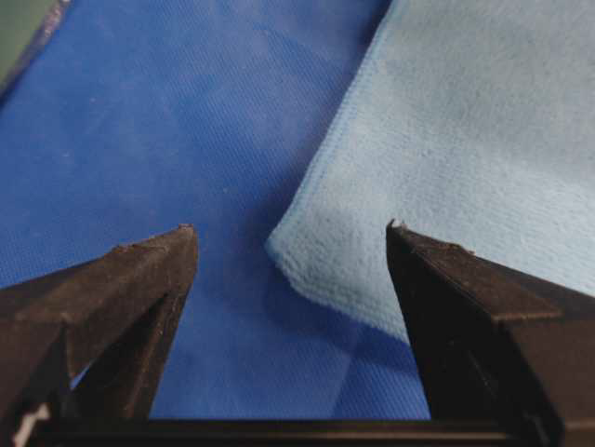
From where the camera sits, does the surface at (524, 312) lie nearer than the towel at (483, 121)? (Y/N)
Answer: Y
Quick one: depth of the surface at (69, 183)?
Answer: ~20.1 cm
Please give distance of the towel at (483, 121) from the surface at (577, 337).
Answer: ~11.4 cm
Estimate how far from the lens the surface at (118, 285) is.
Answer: ~11.1 cm
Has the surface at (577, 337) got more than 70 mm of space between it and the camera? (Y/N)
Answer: Y
